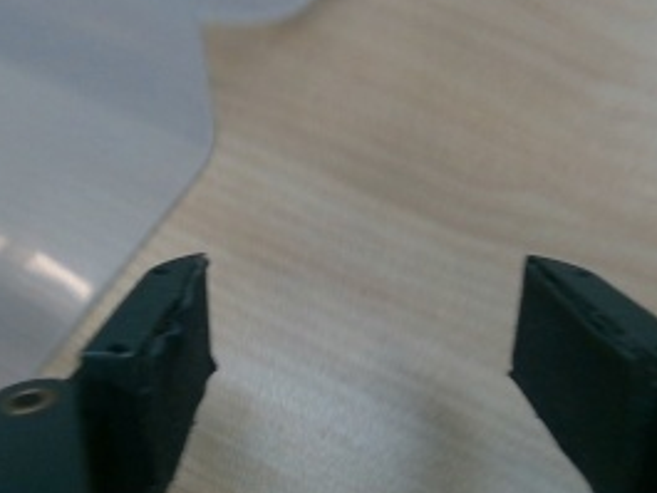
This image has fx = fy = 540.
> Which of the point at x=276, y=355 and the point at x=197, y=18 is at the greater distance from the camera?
point at x=197, y=18
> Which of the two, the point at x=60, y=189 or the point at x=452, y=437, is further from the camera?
point at x=60, y=189
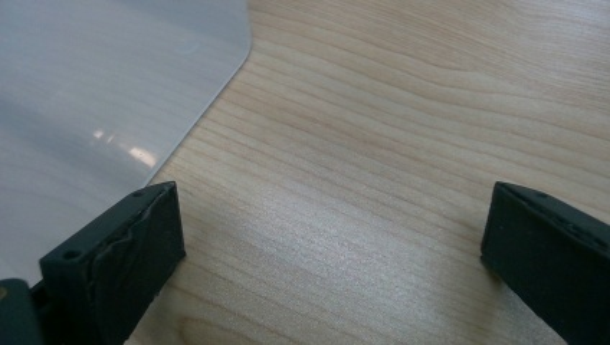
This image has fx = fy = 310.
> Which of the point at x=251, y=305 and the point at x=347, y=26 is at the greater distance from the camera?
point at x=347, y=26
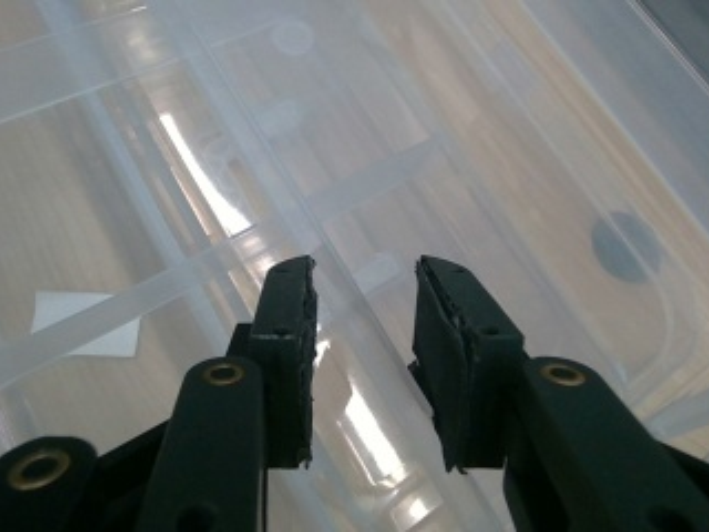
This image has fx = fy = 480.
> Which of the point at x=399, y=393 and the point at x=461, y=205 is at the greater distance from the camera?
point at x=461, y=205
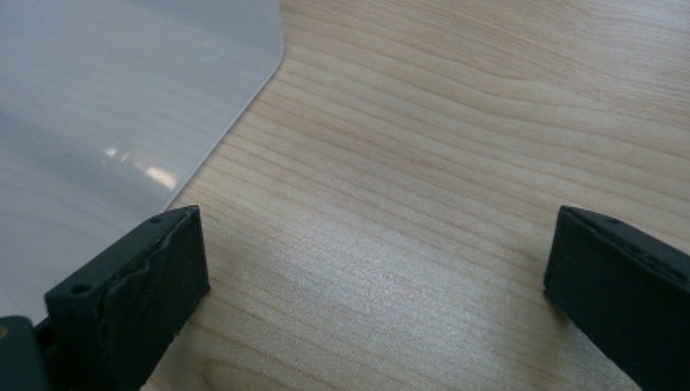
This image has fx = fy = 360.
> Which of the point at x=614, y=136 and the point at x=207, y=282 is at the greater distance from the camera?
point at x=614, y=136
